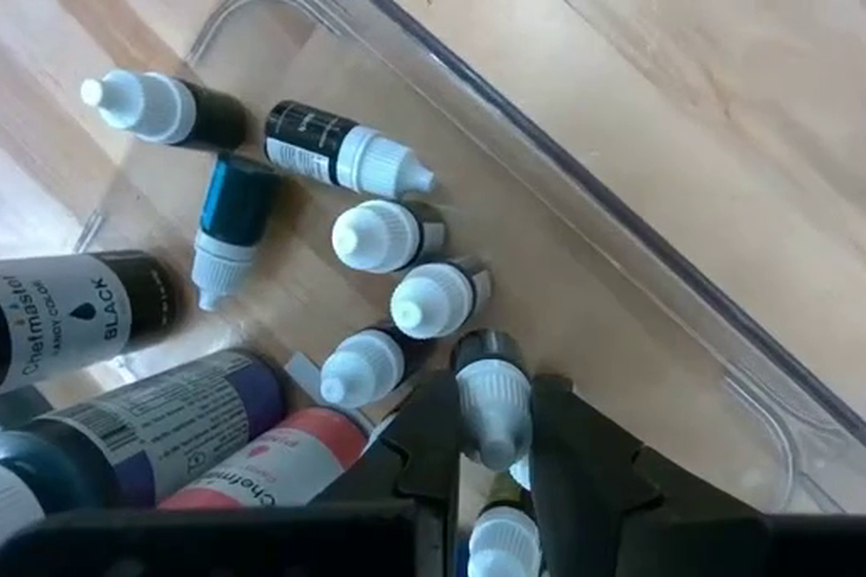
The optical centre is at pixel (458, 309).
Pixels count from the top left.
### What is the camera-relative position of the small white-capped bottle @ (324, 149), in mm, with the axes x right, y down, z forward?
(-36, -42, 145)

